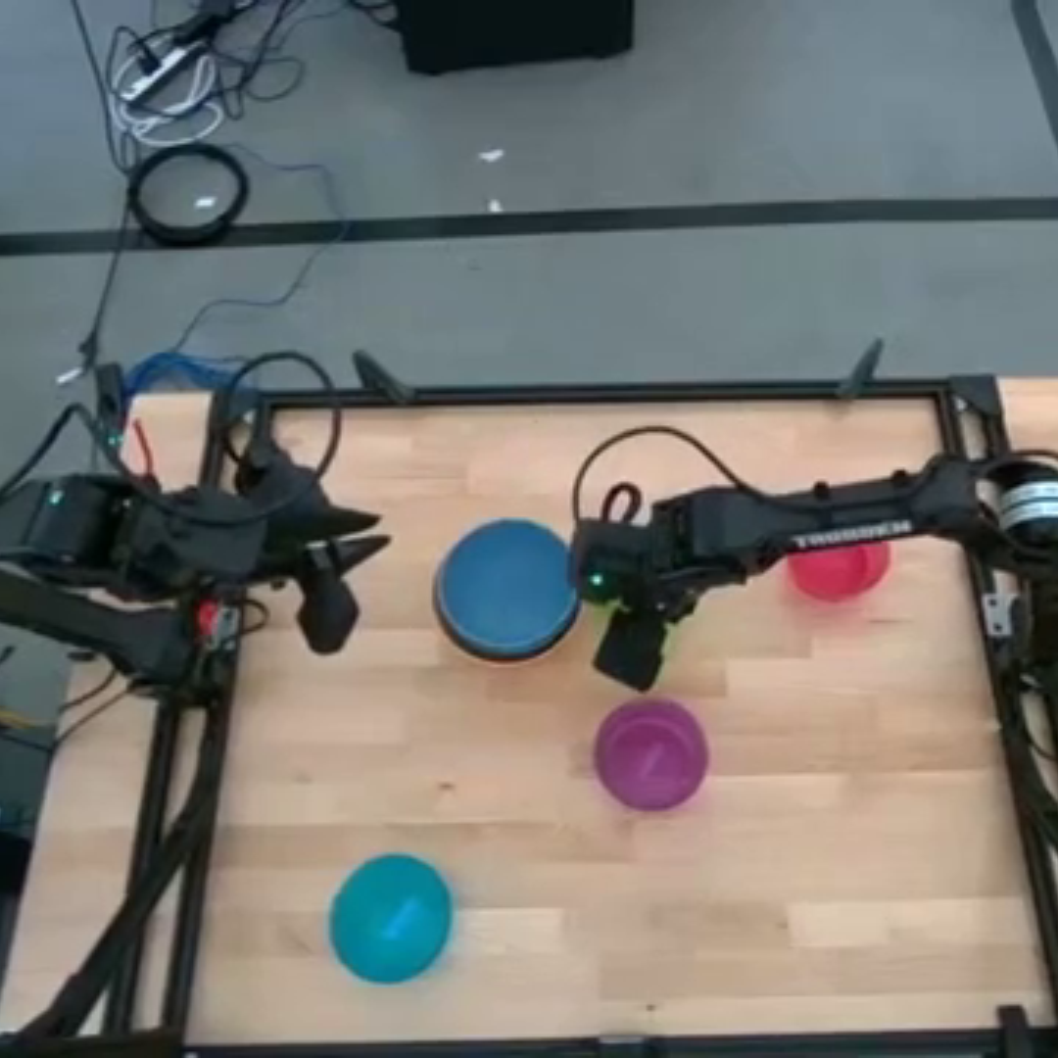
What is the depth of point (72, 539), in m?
0.639
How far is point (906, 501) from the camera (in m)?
0.703
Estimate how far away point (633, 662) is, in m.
0.891
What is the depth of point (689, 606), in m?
0.875
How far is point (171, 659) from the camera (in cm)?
90.3
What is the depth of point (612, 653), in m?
0.888
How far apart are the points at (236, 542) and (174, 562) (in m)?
0.042
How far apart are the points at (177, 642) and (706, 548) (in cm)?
53.0
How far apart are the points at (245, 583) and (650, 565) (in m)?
0.326
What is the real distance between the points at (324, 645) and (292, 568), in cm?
6.7
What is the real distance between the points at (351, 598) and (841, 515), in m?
0.384
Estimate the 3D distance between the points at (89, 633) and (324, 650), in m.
0.284
